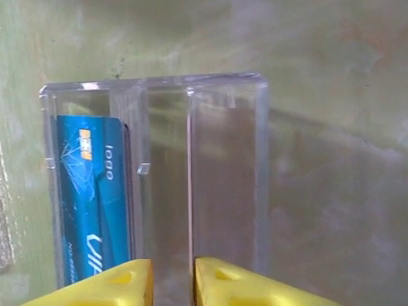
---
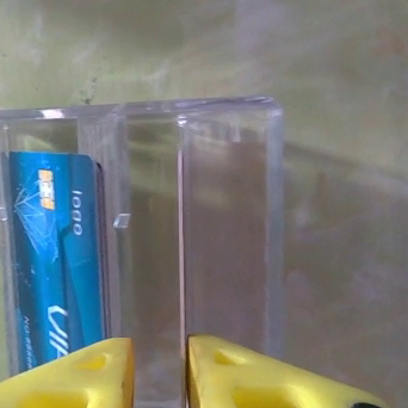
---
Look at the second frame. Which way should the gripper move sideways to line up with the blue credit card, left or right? left
